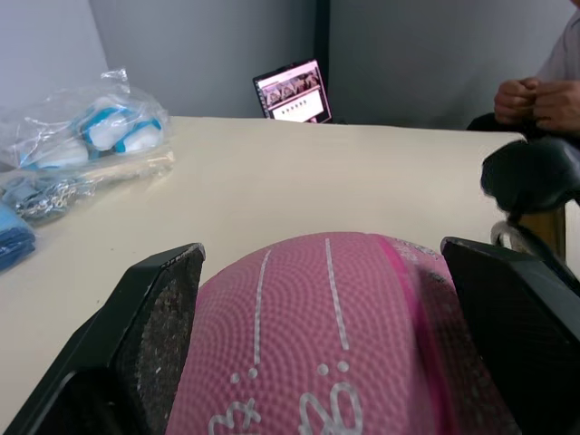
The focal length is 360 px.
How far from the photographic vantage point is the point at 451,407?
0.245ft

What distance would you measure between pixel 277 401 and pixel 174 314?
0.029 metres

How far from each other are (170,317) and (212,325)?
18 mm

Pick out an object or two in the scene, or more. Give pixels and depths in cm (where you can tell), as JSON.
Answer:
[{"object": "laptop", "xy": [292, 93]}, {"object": "ball", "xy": [317, 344], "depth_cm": 7.9}]

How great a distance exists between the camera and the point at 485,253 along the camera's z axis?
0.079 metres

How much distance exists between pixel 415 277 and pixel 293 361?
0.042 meters

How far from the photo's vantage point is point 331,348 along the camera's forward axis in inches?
3.07

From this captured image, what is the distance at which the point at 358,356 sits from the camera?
0.077 metres

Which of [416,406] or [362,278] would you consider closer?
[416,406]

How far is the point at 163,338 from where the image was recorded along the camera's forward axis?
2.83 inches

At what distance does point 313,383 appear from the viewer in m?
0.073

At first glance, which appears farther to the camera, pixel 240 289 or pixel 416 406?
pixel 240 289

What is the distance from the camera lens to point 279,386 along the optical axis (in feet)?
0.243

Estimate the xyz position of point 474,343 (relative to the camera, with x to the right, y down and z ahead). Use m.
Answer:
(0.043, 0.029, 0.081)

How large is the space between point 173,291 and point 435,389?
62 mm

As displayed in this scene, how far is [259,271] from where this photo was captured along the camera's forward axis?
10.7cm

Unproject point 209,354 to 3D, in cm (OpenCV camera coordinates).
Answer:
(-1.9, 3.3, 8.5)

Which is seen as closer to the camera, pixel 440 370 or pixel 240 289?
pixel 440 370
